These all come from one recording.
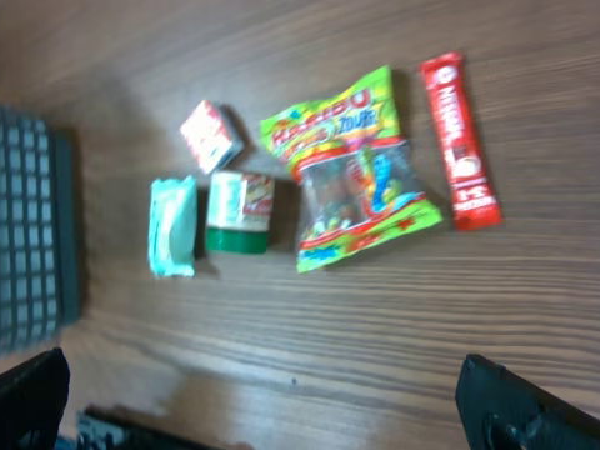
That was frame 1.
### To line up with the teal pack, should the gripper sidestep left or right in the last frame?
left

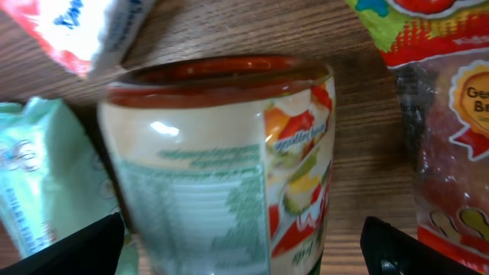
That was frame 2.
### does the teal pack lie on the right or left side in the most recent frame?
left

